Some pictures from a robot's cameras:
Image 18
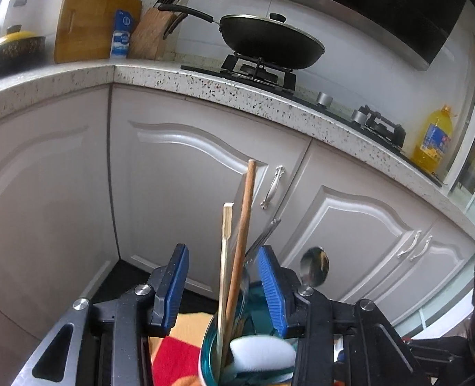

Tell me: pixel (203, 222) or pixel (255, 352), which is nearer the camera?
Pixel (255, 352)
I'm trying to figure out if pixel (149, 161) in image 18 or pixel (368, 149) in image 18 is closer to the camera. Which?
Pixel (368, 149) in image 18
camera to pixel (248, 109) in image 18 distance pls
34.8 centimetres
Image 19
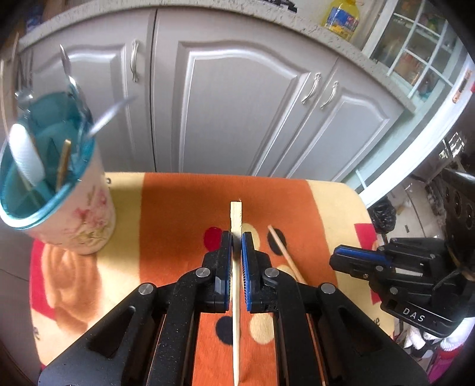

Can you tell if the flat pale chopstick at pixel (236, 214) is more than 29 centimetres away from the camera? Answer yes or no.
No
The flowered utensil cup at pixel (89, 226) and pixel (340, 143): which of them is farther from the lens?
Pixel (340, 143)
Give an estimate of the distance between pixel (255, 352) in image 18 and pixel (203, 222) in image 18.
42.0 centimetres
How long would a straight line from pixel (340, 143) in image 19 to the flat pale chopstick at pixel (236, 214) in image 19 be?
67.2 centimetres
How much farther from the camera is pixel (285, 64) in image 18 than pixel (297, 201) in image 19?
23.6 centimetres
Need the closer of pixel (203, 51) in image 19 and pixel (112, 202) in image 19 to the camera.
Pixel (112, 202) in image 19
